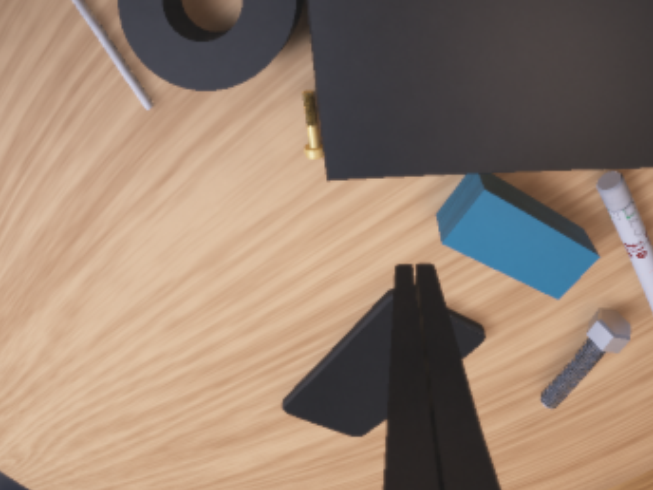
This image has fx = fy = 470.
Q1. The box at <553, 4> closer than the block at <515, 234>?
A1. yes

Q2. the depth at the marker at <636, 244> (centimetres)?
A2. It's about 20.2 centimetres away.

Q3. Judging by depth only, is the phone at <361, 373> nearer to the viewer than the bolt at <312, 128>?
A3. no

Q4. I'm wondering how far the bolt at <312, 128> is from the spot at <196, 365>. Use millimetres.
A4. It's about 196 millimetres.

